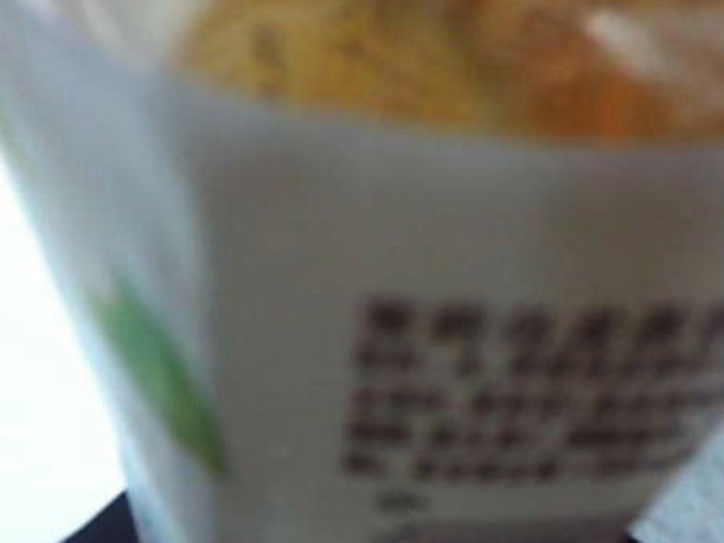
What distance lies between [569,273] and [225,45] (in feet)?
0.303

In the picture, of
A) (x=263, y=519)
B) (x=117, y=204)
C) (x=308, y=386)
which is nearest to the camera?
(x=263, y=519)

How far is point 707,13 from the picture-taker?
0.530 ft

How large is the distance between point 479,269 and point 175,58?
0.089 meters

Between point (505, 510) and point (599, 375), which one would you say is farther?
point (599, 375)

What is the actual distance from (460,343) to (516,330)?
10 mm

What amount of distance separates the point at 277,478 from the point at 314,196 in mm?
55

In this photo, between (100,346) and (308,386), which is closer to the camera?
(308,386)

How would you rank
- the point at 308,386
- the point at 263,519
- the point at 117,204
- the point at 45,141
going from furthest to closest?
the point at 45,141 > the point at 117,204 > the point at 308,386 > the point at 263,519

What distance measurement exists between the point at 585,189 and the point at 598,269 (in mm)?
15

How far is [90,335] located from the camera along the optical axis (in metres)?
0.156

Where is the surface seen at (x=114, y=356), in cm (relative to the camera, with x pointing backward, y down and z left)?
(-14.3, 1.7, 4.9)

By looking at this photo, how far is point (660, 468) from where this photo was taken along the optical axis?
0.532ft

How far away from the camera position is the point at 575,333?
0.127 metres

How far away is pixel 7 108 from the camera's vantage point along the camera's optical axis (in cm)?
18.6

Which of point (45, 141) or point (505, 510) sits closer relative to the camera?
point (505, 510)

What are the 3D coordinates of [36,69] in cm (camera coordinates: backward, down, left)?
(-17.6, -4.9, 8.0)

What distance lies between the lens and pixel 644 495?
16.4 centimetres

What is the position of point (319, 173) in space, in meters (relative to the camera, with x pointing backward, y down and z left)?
(-0.131, -0.018, 0.008)

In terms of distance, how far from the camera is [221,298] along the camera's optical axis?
0.126 metres

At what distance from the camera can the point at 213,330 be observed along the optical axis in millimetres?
125

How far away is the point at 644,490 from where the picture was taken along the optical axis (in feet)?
0.532

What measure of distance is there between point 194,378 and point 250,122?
0.049 metres
